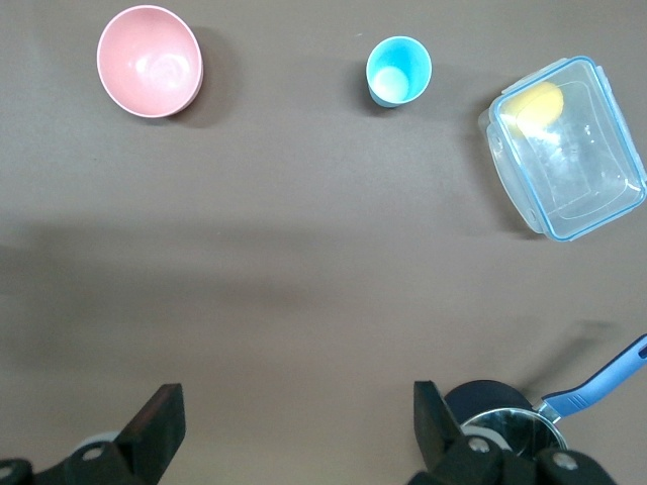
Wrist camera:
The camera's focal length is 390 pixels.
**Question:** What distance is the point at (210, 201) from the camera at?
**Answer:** ~0.570 metres

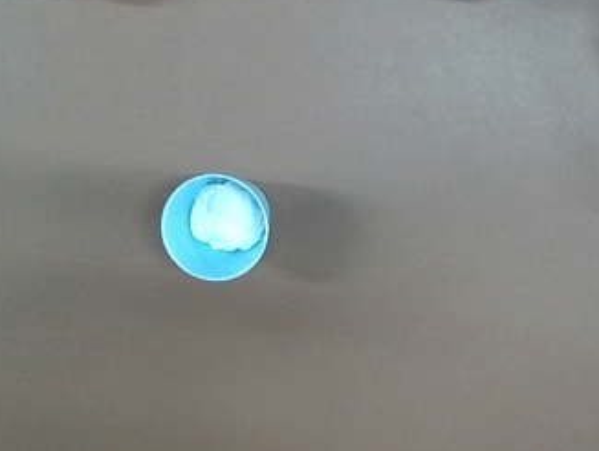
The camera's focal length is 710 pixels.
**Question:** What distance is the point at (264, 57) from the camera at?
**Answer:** ~0.569 metres

